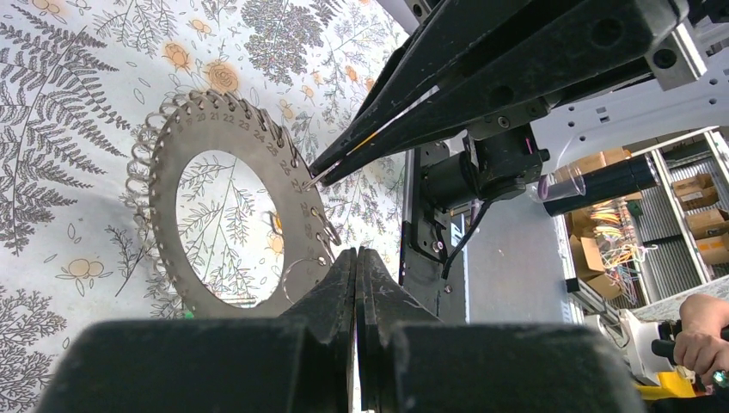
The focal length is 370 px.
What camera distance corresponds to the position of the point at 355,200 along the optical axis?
39.6 cm

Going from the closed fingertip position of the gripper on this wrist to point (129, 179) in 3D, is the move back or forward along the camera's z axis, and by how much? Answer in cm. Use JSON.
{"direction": "forward", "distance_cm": 8.8}

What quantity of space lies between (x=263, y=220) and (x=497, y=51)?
0.775 ft

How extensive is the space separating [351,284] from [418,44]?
8.4cm

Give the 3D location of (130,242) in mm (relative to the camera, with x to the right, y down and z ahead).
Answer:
(-150, 20, 233)

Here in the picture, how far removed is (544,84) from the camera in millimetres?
115

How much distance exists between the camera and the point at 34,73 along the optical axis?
226 millimetres

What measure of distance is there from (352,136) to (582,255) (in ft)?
10.04

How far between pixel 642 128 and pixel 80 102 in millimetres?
475

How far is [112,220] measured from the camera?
23.0 cm

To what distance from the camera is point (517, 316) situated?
572mm

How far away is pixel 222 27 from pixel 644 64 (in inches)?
13.44

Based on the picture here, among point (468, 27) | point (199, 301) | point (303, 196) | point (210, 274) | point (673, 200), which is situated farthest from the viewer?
point (673, 200)

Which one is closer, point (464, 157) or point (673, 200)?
point (464, 157)

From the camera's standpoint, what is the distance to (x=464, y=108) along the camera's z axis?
129mm

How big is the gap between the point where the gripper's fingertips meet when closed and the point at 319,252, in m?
0.02

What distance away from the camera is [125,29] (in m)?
0.28

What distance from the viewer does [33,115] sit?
0.22m

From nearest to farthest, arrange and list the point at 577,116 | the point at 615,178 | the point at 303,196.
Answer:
1. the point at 303,196
2. the point at 577,116
3. the point at 615,178

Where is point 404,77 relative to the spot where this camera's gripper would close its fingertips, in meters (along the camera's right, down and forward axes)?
(0.016, -0.066, -0.018)

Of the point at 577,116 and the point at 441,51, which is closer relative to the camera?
the point at 441,51

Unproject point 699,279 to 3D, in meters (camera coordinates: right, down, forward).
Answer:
(2.778, 0.573, 3.049)

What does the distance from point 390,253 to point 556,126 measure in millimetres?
220

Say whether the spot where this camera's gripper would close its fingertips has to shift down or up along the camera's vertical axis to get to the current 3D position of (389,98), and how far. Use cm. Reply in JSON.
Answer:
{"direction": "up", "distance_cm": 6.0}

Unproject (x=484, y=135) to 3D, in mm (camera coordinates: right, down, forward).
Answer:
(60, -38, 188)

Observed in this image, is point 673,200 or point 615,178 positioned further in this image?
point 673,200

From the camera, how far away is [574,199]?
785mm
